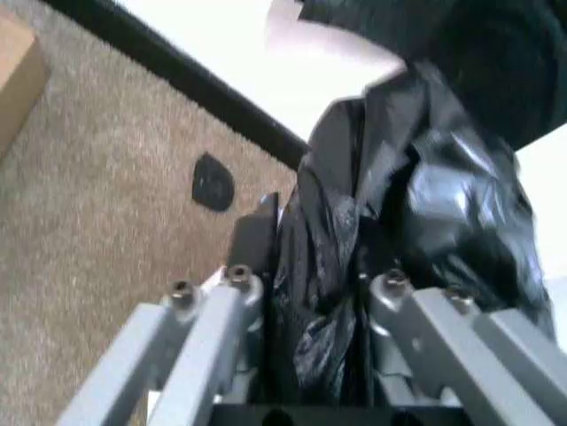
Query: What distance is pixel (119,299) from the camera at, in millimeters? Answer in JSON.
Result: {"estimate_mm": 300}
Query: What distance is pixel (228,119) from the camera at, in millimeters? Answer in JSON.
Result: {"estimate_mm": 417}
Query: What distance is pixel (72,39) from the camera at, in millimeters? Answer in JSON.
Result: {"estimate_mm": 335}
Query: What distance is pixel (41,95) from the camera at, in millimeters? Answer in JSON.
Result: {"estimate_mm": 305}
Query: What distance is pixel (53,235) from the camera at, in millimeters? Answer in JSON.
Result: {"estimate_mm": 282}
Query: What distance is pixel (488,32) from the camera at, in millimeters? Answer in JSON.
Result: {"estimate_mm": 277}
